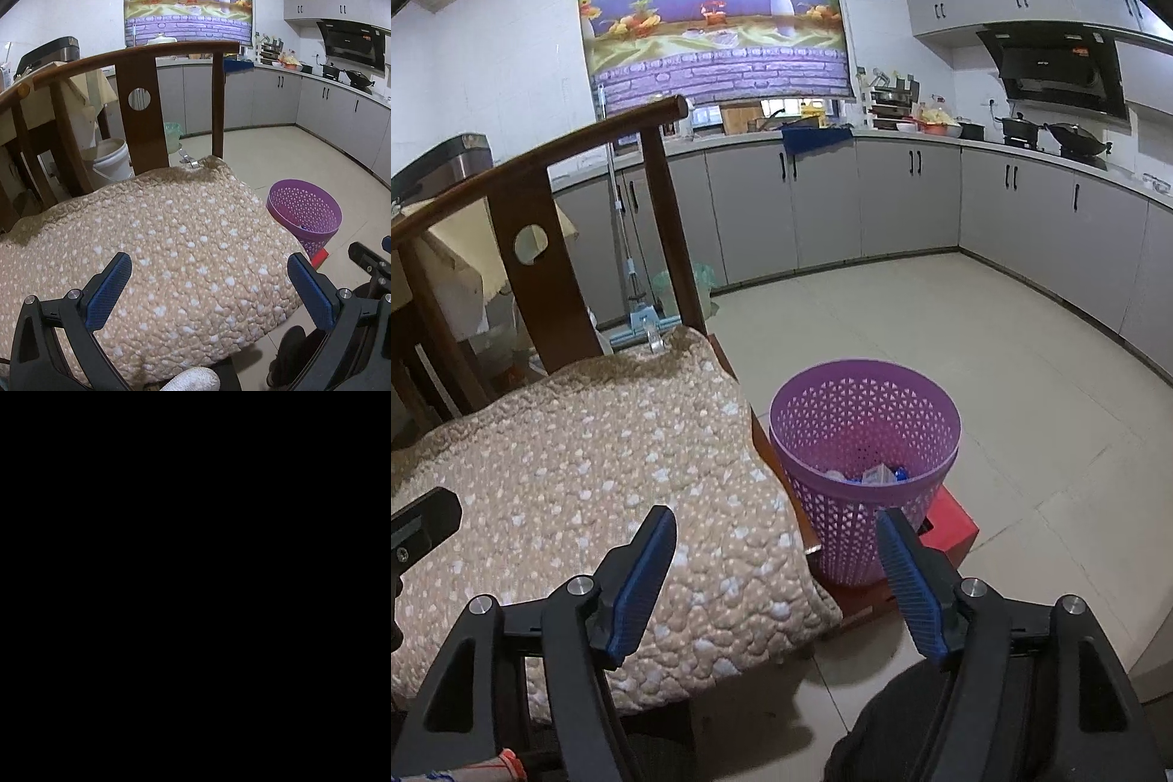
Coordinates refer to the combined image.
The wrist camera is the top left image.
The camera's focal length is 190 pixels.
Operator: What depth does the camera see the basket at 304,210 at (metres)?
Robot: 0.512
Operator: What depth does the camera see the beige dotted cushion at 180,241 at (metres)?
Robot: 0.327
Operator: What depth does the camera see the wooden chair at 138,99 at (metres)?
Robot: 1.347
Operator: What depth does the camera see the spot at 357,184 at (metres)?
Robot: 1.138
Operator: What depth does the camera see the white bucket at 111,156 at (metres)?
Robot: 0.876
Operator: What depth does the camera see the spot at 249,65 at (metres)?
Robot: 1.435
